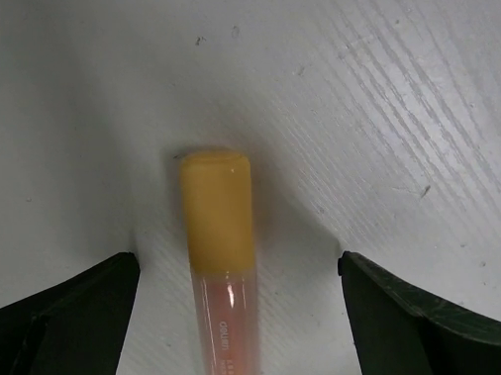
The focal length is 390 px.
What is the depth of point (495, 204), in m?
0.148
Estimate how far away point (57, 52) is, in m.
0.123
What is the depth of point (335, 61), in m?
0.127
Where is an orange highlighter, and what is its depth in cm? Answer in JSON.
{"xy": [214, 175], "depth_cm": 12.3}
